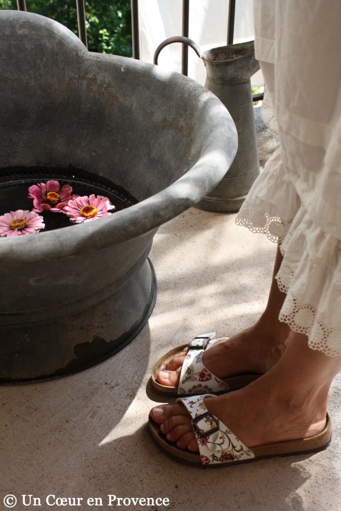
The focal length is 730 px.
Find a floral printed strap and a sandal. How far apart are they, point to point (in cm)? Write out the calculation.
Floral printed strap: at (214, 434), depth ~ 94.0 cm
Sandal: at (228, 443), depth ~ 93.4 cm
Difference in the image plane ~ 2.0 cm
Depth difference = 94.0 - 93.4 = 0.6 cm
Total distance = sqrt(difference in the image plane**2 + depth difference**2) = sqrt(2.0**2 + 0.6**2) = 2.1 cm
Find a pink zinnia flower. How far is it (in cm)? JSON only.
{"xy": [88, 208], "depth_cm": 117.0}
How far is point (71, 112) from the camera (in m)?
1.253
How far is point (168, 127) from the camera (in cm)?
108.9
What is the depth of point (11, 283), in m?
0.875
